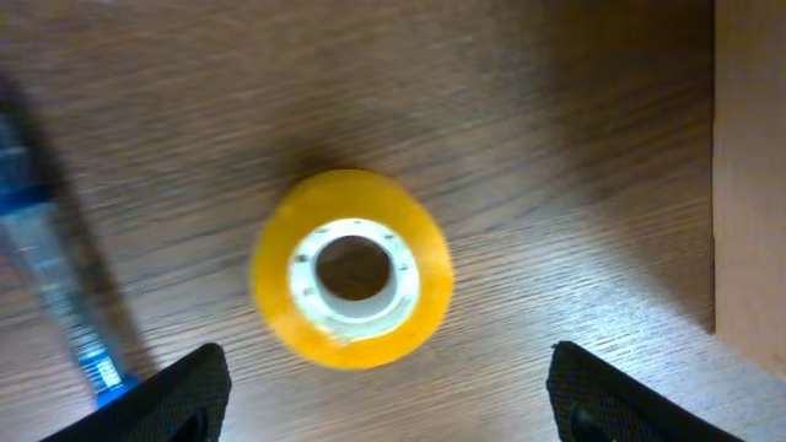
After a forward step of 2 centimeters, would the gripper's fingertips sit beyond the yellow tape roll @ (353,270)?
Options: Yes | No
Answer:
No
Horizontally in the photo, is the path from the blue pen @ (55,289) to the yellow tape roll @ (353,270) to the right or to the left?
Options: left | right
Answer:
right
